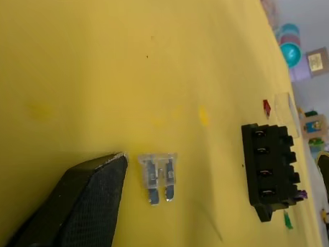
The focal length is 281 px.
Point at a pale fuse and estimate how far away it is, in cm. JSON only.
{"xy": [158, 177], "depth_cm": 10.8}
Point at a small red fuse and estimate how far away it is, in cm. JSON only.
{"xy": [266, 106], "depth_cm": 32.8}
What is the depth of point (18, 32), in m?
0.076
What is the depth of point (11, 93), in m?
0.070
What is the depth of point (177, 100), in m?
0.143
